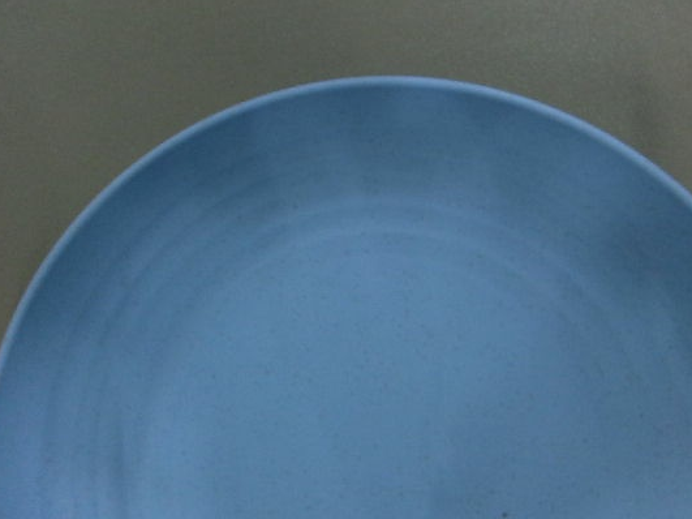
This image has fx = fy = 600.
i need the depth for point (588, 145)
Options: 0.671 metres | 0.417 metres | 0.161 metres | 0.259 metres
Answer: 0.161 metres
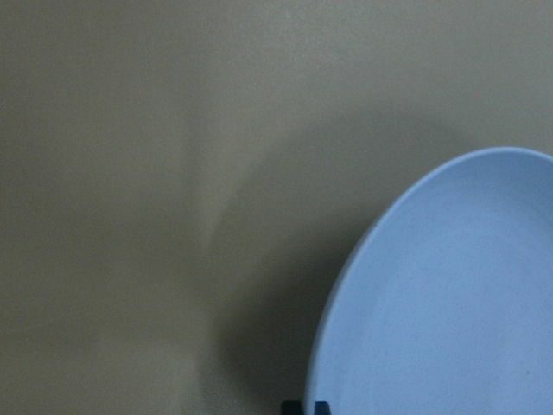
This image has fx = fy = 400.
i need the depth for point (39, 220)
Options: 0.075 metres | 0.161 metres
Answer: 0.161 metres
